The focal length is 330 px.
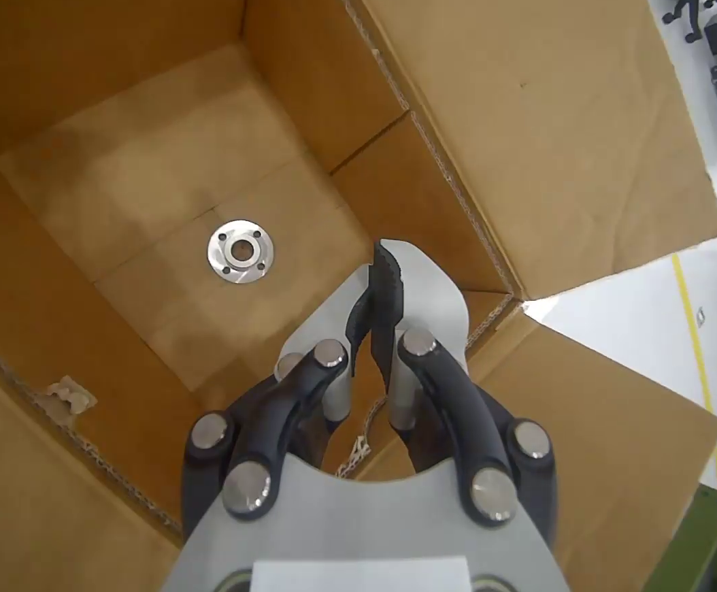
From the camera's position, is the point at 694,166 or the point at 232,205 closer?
the point at 694,166

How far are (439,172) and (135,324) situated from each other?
0.26 meters

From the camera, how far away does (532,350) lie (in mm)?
209

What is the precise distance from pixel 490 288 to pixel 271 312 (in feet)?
0.65

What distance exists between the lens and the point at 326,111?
0.25 meters

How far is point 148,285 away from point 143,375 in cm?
8.0

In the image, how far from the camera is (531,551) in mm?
52

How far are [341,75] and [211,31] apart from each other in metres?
0.13

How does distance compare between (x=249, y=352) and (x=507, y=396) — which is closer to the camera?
(x=507, y=396)

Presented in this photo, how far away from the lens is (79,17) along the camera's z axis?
0.17m

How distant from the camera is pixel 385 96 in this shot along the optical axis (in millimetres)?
195

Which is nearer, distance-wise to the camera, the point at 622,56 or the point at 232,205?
the point at 622,56

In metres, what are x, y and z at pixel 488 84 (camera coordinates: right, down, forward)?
(0.071, -0.117, 0.168)

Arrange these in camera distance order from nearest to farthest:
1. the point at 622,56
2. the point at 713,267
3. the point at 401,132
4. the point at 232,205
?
the point at 622,56, the point at 401,132, the point at 232,205, the point at 713,267

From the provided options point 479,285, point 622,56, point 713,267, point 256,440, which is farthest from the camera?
point 713,267

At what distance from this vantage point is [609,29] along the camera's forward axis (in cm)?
13.7

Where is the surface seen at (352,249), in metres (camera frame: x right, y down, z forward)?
(-0.011, -0.047, 0.340)

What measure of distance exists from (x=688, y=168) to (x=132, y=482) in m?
0.32

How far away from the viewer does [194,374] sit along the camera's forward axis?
0.957 ft

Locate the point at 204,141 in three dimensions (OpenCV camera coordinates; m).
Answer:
(-0.138, -0.135, 0.280)

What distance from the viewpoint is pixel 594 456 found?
16.1 cm

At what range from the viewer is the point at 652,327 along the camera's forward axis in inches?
65.34

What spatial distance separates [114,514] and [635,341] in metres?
2.14
